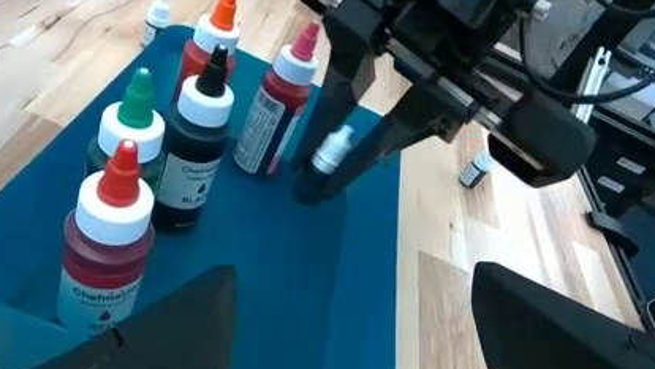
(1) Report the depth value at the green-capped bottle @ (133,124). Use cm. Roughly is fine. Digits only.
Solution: 22
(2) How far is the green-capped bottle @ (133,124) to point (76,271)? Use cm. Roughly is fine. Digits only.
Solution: 7
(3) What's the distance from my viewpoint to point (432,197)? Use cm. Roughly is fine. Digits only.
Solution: 47
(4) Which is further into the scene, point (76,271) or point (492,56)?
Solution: point (492,56)
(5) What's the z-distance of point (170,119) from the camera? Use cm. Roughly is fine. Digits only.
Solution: 27
